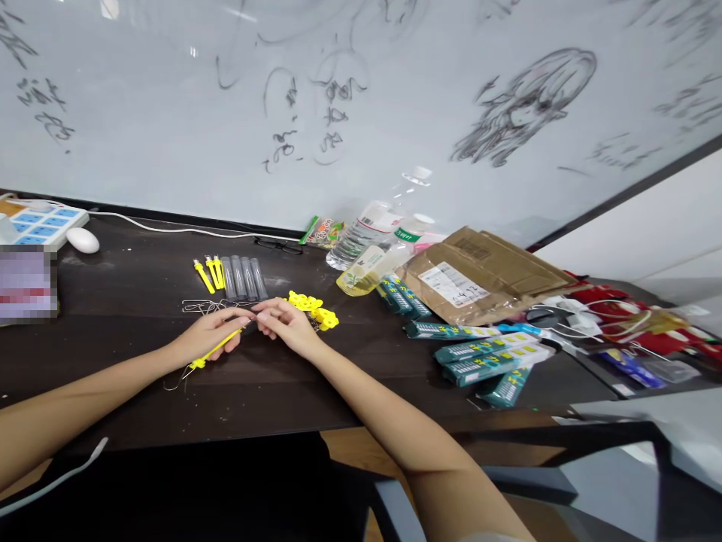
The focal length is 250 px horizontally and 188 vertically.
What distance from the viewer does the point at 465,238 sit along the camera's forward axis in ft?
2.123

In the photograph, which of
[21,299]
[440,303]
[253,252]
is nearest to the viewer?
[21,299]

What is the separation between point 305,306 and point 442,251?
370 millimetres

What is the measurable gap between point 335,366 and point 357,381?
34mm

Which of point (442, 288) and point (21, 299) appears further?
point (442, 288)

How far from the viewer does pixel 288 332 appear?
1.063ft

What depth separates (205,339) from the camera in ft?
0.854

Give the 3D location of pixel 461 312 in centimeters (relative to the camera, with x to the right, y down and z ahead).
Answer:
(20.2, 12.1, 65.4)

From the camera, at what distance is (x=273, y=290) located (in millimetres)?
472

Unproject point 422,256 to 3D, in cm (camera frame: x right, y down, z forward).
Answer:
(13.4, -4.7, 69.8)

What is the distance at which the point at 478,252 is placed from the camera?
641mm

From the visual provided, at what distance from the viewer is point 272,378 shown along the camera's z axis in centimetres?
33.9

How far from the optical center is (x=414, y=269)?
70.5 cm

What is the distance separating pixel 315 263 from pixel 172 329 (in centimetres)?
40.0

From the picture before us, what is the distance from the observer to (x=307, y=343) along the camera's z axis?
33.4 cm

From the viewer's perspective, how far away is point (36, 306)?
20.9cm

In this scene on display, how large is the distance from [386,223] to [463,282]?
25.4 cm

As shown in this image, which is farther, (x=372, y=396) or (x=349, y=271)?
(x=349, y=271)

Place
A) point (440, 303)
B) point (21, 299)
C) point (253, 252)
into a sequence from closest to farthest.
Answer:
point (21, 299), point (253, 252), point (440, 303)

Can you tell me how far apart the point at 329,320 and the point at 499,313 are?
1.243 ft

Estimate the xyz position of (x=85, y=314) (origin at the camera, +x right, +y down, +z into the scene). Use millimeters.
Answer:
(-395, 86, 247)

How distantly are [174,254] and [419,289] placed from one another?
0.579 metres

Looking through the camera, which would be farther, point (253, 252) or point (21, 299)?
point (253, 252)
